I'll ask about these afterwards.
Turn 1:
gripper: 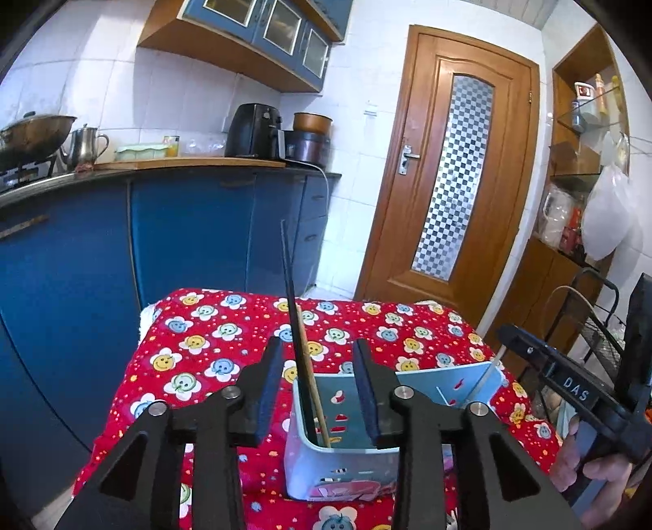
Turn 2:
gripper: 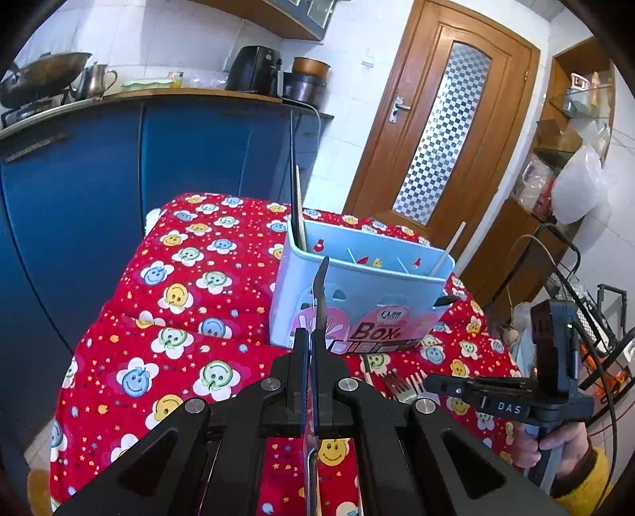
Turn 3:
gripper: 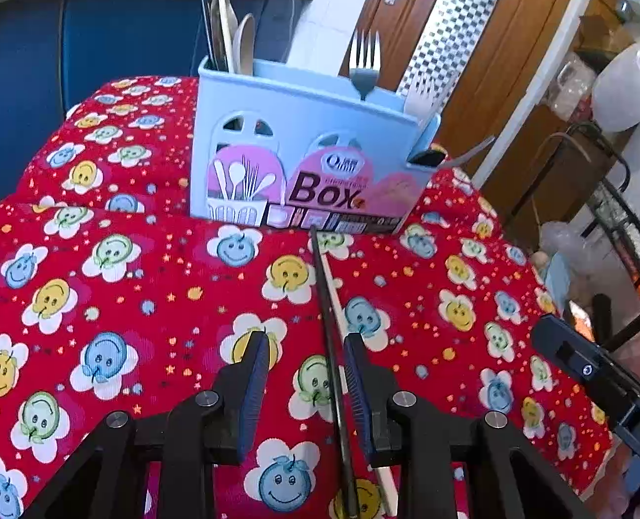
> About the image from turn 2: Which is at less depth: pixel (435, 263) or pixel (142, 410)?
Pixel (142, 410).
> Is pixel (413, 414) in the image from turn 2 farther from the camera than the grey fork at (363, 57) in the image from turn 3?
No.
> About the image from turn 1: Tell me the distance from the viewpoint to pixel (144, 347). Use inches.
10.2 inches.
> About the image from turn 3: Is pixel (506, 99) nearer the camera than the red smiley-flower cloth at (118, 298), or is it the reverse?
The red smiley-flower cloth at (118, 298).
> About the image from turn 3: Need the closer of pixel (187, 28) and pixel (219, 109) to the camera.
Pixel (219, 109).
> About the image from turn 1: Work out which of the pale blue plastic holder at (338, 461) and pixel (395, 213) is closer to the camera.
The pale blue plastic holder at (338, 461).
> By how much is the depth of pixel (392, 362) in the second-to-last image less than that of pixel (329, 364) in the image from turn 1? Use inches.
2.5 inches.
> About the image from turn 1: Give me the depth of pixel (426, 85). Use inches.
41.2 inches.
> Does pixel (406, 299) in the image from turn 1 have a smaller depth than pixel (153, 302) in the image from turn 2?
No.
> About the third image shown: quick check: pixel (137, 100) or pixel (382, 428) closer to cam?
Pixel (382, 428).
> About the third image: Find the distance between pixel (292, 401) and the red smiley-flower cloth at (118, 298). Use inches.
4.6 inches.
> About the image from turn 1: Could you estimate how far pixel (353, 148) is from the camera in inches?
53.8 inches.
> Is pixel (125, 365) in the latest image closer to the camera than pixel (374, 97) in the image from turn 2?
Yes.
